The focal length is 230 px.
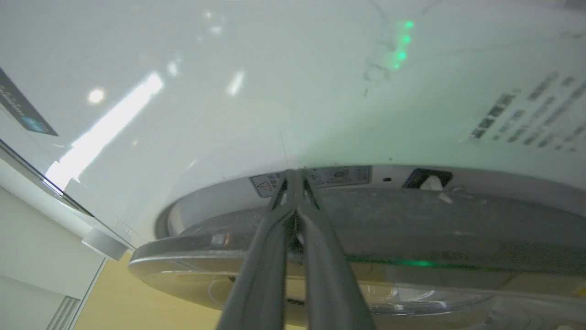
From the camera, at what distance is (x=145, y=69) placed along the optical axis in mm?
84

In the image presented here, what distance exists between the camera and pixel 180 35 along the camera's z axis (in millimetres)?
73

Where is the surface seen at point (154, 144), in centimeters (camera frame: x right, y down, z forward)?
(-7.3, -0.9, 11.9)

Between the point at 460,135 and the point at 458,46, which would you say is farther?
the point at 460,135

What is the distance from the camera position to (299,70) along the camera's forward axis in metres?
0.077

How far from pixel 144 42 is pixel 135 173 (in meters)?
0.100

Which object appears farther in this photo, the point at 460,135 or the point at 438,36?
the point at 460,135

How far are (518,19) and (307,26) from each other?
0.056 meters

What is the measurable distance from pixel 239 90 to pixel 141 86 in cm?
4.2

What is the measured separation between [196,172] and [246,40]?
0.087 metres

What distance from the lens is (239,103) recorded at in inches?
3.55

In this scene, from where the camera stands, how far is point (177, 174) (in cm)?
13.9

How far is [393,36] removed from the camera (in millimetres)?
65

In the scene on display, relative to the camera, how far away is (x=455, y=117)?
0.082 m

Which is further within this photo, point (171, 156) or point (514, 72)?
point (171, 156)

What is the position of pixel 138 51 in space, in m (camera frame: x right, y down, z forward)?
(-0.055, -0.039, 0.078)

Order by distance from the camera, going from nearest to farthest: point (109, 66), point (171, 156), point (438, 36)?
point (438, 36) < point (109, 66) < point (171, 156)

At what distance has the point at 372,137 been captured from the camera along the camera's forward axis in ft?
0.309

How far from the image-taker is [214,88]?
3.40 inches

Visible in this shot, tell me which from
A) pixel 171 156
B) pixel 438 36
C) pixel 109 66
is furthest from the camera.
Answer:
pixel 171 156

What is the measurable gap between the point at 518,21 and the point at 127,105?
14.1cm

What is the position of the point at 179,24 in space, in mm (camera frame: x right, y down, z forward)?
(-36, -43, 70)

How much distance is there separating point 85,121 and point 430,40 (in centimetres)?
15.5
